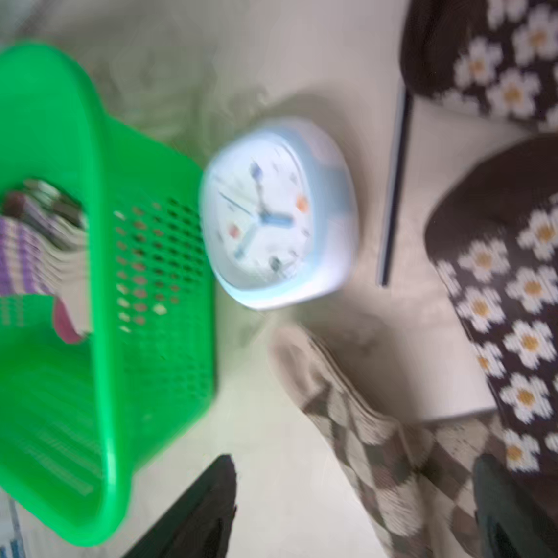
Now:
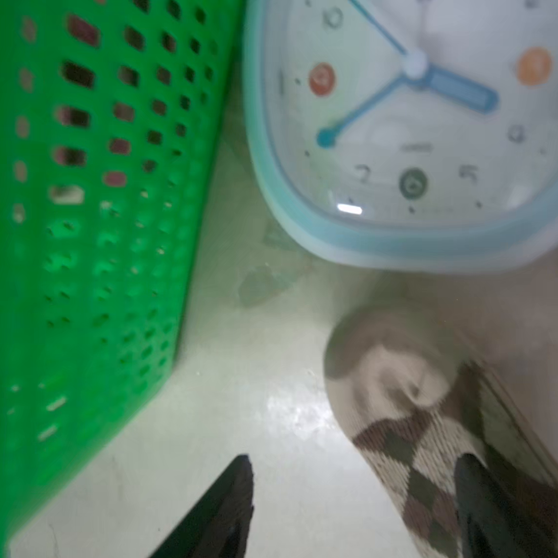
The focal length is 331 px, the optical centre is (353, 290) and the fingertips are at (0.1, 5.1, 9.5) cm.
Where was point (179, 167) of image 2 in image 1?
[191, 284]
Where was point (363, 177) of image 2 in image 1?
[256, 267]
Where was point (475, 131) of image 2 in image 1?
[289, 235]
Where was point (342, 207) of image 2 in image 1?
[251, 282]
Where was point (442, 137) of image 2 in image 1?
[278, 241]
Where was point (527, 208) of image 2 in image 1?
[310, 261]
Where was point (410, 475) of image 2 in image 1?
[330, 423]
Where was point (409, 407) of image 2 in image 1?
[324, 382]
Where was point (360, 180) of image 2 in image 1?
[255, 268]
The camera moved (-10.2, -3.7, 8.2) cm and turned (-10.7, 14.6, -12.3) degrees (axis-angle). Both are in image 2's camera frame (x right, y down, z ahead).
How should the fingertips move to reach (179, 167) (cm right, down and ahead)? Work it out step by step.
In image 1: (191, 284)
Lens distortion: small
With the camera's turn undone = (191, 284) rotated by (10.7, -14.6, 12.3) degrees = (74, 161)
Parallax in x = 74 − 179 = -105 px
Pixels from centre = 74 − 353 = -279 px
Depth = (focal length × move right − pixels from centre × move ahead) ÷ parallax = (331 × (-10.2) − (-279) × 8.2) ÷ (-105) = (-3376.2 − (-2287.8)) ÷ (-105) = -1088.4 ÷ (-105) = 10.4 cm
Right of the camera ≈ -5.5 cm
Down from the camera ≈ -3.6 cm
Offset = (right, down, depth) − fingertips = (-5.5, -3.6, 10.4) − (0.1, 5.1, 9.5) = (-5.6, -8.7, 0.9) cm
Between the fingers? no
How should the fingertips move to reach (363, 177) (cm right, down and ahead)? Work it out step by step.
In image 1: (256, 267)
Lens distortion: small
With the camera's turn undone = (256, 267) rotated by (10.7, -14.6, 12.3) degrees = (165, 163)
Parallax in x = 165 − 363 = -198 px
Pixels from centre = 165 − 353 = -188 px
Depth = (focal length × move right − pixels from centre × move ahead) ÷ parallax = (331 × (-10.2) − (-188) × 8.2) ÷ (-198) = (-3376.2 − (-1541.6)) ÷ (-198) = -1834.6 ÷ (-198) = 9.3 cm
Right of the camera ≈ 0.3 cm
Down from the camera ≈ -3.0 cm
Offset = (right, down, depth) − fingertips = (0.3, -3.0, 9.3) − (0.1, 5.1, 9.5) = (0.2, -8.1, -0.2) cm
Between the fingers? no
